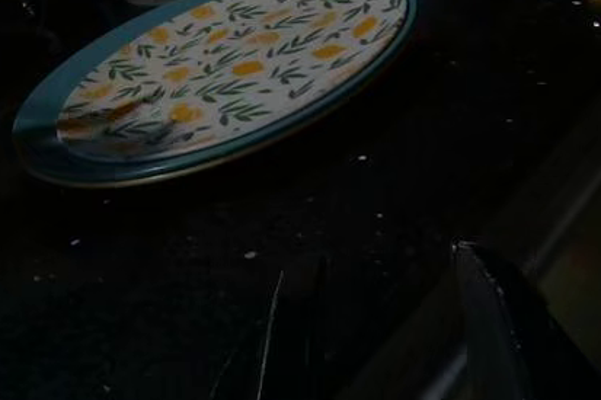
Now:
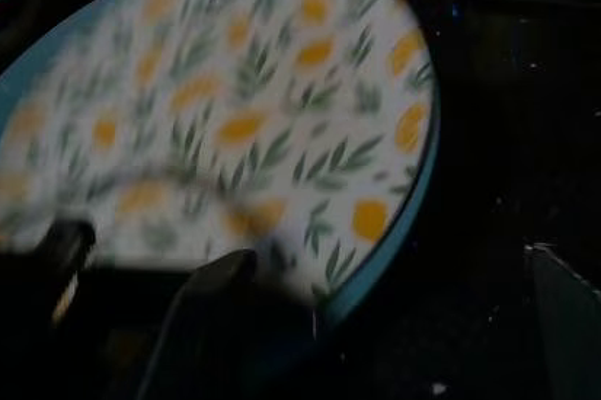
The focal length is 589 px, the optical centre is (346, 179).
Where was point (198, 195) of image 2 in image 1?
moved
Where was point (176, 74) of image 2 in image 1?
moved
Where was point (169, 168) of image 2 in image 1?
moved
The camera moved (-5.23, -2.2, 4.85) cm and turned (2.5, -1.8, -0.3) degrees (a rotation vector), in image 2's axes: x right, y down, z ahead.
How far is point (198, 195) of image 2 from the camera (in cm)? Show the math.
In image 1: it moved, so can't triangulate
Estimated depth: about 22.0 cm
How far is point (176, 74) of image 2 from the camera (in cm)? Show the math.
In image 1: it moved, so can't triangulate
Estimated depth: about 26.0 cm
